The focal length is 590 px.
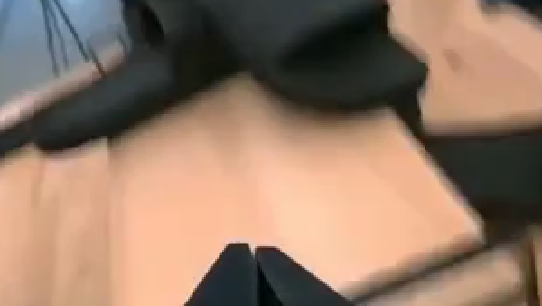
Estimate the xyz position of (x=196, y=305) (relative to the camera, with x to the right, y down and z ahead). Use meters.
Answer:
(-0.010, 0.020, 0.078)

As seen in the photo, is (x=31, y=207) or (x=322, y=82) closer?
(x=322, y=82)

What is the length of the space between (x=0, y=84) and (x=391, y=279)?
3425mm

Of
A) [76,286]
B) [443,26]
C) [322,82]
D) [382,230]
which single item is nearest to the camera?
[382,230]

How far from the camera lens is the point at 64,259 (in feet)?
2.033

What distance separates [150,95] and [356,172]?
0.640ft

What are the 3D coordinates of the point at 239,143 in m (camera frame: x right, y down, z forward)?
(-0.024, -0.006, 0.422)

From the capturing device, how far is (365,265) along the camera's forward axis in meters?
0.302

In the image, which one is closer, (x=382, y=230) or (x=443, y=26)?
(x=382, y=230)

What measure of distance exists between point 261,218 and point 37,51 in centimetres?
344.8

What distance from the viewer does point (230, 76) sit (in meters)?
0.488

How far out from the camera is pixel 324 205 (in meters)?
0.343

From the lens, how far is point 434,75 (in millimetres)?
633

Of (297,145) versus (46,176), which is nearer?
(297,145)

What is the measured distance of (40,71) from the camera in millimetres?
3179

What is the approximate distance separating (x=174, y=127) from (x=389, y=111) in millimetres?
173

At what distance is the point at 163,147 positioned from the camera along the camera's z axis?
45.4cm

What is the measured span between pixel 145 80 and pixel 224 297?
1.350 ft

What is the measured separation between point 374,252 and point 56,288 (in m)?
0.407

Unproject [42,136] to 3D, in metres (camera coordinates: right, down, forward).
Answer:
(-0.189, -0.014, 0.464)

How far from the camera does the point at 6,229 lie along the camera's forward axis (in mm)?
703

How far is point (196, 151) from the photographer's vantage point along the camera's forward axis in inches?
17.08

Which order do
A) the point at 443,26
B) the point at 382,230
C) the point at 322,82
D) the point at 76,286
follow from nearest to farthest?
the point at 382,230, the point at 322,82, the point at 76,286, the point at 443,26
